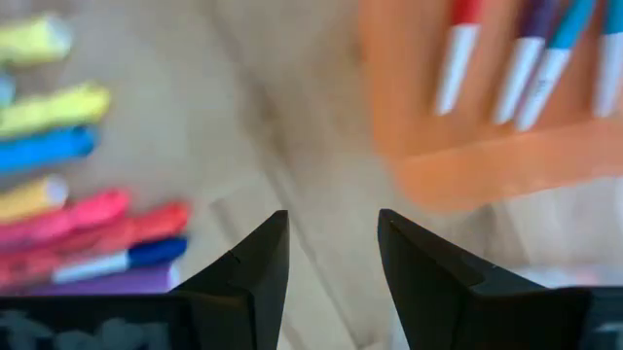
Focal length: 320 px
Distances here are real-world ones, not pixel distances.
The direct distance between the spot at (428, 52) and the spot at (214, 186) works out to 6.2 in.
From the viewpoint of this photo, the spot at (94, 20) is 6.8 in away.
distance from the spot at (35, 276) to the spot at (197, 210) is roughly 4.0 in
Looking through the camera, the spot at (197, 210) is about 8.1 in away.
Measured in 3D, the distance from the spot at (466, 172) to the spot at (94, 20) is 9.6 in.
